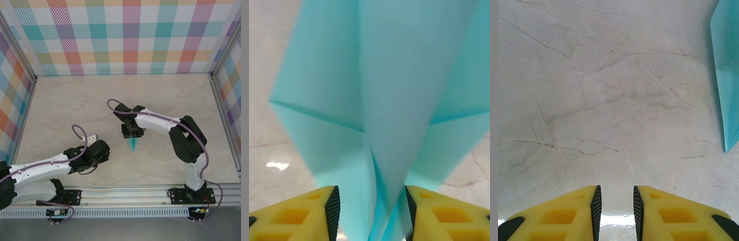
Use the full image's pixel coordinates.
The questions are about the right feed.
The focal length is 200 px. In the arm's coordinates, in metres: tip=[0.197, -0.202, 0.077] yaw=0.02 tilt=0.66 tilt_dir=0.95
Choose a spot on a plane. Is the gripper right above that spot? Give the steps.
Plane: pixel (734, 75)
Going straight down, the gripper lands at: (582, 172)
Error right in the picture ~ 0.160 m
Error up in the picture ~ 0.089 m
Picture right, in the arm's axes = (cos(yaw), sin(yaw)) = (cos(0.02), sin(0.02)) = (1.000, 0.020)
Picture up, in the arm's axes = (-sin(yaw), cos(yaw)) = (-0.020, 1.000)
Move = error right * picture right + error up * picture up = 0.160 * (1.000, 0.020) + 0.089 * (-0.020, 1.000) = (0.158, 0.092) m
New position = tip + move = (0.197, -0.202) + (0.158, 0.092) = (0.355, -0.110) m
Distance to move = sqrt(0.158**2 + 0.092**2) = 0.183 m
Lined up (within 0.02 m)? 0.183 >= 0.02, so no
